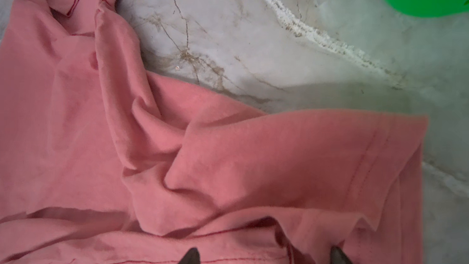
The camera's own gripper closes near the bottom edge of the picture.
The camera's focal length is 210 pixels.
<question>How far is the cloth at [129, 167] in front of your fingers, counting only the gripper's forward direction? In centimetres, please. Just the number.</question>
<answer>7.9</answer>
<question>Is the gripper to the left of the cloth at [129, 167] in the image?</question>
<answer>No.</answer>
